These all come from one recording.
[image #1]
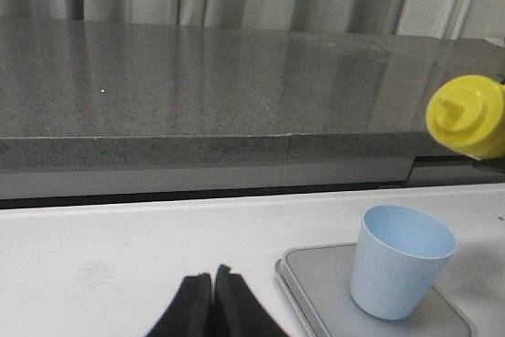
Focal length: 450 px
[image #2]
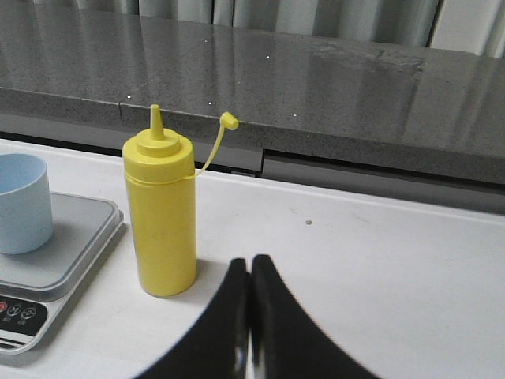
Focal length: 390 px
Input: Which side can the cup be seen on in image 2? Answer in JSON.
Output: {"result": "left"}
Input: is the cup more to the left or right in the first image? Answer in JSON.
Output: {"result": "right"}
